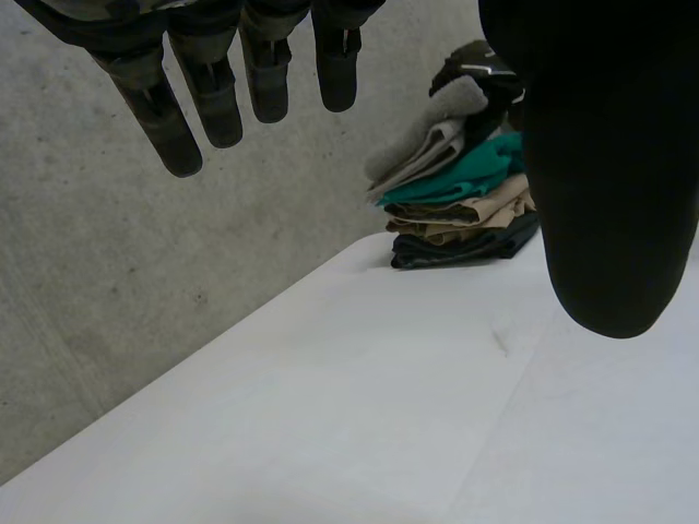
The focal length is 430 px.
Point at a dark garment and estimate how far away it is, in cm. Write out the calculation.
Position in the image: (416, 253)
Edge pixels: (394, 257), (534, 233)
Size in the image = sqrt((534 - 394)^2 + (257 - 233)^2) = 142 px
True size: about 21.0 cm
Depth = focal length * true size / size in the image = 430 * 21.0 / 142 = 63.6 cm
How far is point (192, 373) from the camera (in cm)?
62.9
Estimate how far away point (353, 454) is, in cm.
34.5
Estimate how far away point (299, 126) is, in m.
0.92
